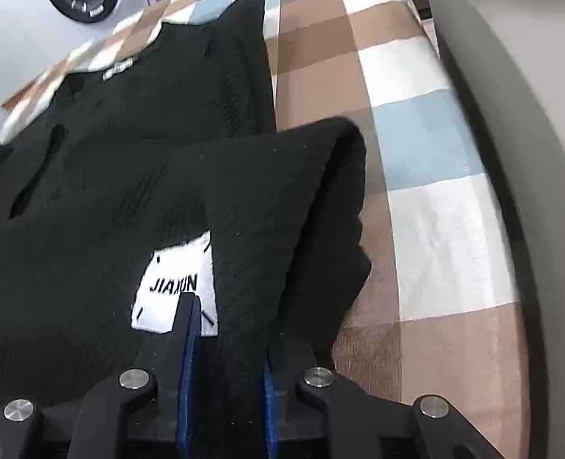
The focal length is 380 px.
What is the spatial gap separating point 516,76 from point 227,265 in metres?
0.135

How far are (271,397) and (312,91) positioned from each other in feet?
0.634

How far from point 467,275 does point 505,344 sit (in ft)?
0.100

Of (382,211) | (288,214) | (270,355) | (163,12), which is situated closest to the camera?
(270,355)

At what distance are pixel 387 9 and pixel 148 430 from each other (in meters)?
0.292

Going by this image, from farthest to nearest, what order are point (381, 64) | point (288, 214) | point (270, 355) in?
point (381, 64)
point (288, 214)
point (270, 355)

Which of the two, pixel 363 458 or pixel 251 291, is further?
pixel 251 291

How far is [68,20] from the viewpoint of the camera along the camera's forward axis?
163.6 centimetres

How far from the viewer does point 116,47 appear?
46.9 cm

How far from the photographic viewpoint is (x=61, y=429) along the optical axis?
0.057 meters

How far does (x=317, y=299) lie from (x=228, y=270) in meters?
0.031

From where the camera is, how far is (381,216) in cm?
15.9

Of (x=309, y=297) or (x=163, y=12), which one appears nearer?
(x=309, y=297)

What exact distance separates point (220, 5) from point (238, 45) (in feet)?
0.591

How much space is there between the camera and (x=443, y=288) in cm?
13.2

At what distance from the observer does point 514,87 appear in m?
0.131

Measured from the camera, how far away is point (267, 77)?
0.235 metres

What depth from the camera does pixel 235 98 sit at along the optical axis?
235mm

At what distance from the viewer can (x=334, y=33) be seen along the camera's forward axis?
0.826ft

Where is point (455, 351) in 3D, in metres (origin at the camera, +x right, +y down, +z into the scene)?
(0.061, 0.042, 0.118)

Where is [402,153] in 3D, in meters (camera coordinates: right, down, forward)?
(0.058, -0.035, 0.172)

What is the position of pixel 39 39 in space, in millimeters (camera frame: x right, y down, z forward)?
(-1415, -1148, 1720)

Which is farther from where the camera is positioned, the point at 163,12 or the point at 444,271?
the point at 163,12
